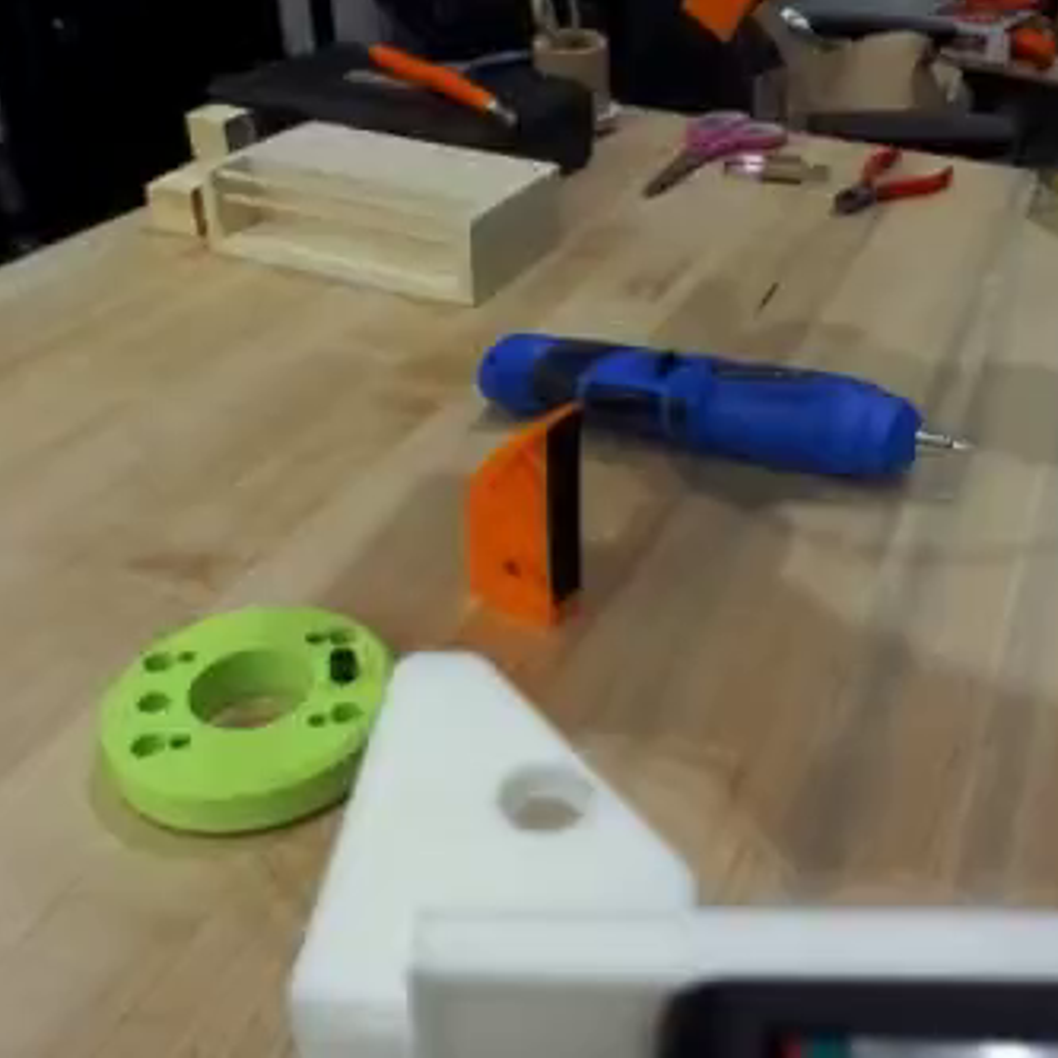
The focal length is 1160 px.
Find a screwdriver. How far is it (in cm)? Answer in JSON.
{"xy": [773, 417], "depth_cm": 50.7}
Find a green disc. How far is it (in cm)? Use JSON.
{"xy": [243, 703], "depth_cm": 38.5}
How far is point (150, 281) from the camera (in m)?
0.672
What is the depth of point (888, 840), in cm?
35.6
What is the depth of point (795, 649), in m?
0.428
